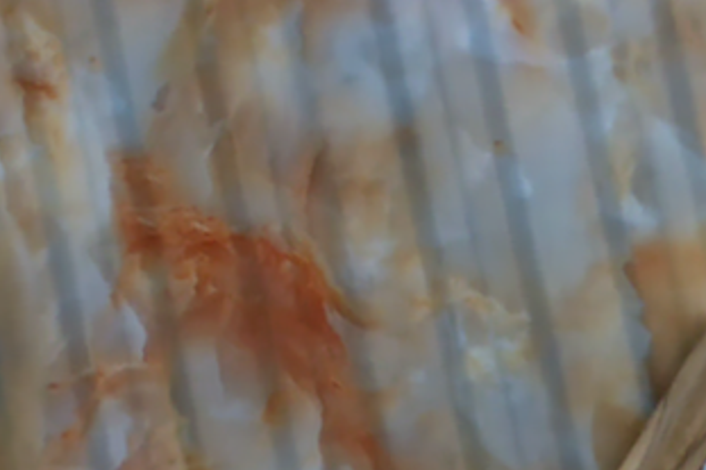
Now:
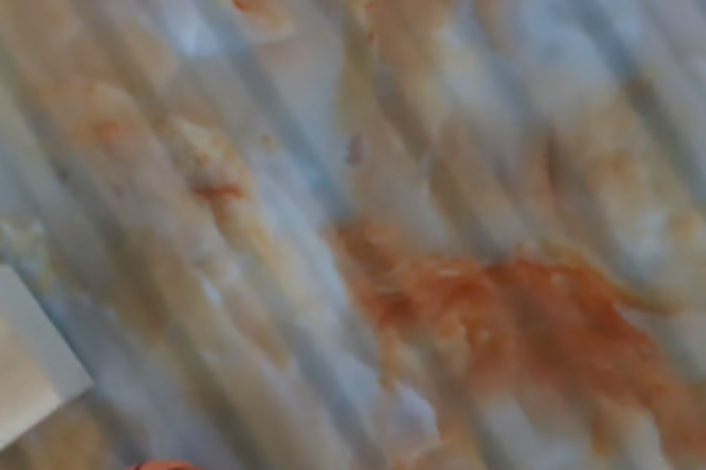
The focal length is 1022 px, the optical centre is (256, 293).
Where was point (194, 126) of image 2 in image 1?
[36, 25]
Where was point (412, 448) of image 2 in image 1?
[115, 361]
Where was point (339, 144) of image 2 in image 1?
[151, 87]
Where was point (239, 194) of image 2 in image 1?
[52, 95]
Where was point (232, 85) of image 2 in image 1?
[81, 5]
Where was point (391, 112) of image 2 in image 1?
[203, 77]
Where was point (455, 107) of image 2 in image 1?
[256, 94]
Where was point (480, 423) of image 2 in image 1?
[178, 361]
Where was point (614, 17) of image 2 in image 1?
[410, 70]
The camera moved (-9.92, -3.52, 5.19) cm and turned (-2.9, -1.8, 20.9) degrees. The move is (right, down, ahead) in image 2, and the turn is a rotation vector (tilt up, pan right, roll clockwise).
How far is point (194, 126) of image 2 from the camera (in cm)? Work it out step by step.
Match in image 1: (36, 25)
Lens distortion: small
With the camera's turn undone = (36, 25) rotated by (2.9, 1.8, -20.9) degrees = (-24, 64)
Disparity in x = -24 − 194 = -218 px
Pixels from centre = -24 − 256 = -280 px
Depth = (focal length × move right − pixels from centre × move ahead) / disparity = (1022 × (-9.92) − (-280) × 5.19) / (-218) = (-10138.24 − (-1453.2)) / (-218) = -8685.04 / (-218) = 39.8 cm
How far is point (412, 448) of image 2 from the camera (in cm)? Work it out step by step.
Match in image 1: (115, 361)
Lens distortion: small
With the camera's turn undone = (115, 361) rotated by (2.9, 1.8, -20.9) degrees = (171, 350)
Disparity in x = 171 − 412 = -241 px
Pixels from centre = 171 − 256 = -85 px
Depth = (focal length × move right − pixels from centre × move ahead) / disparity = (1022 × (-9.92) − (-85) × 5.19) / (-241) = (-10138.24 − (-441.15)) / (-241) = -9697.09 / (-241) = 40.2 cm
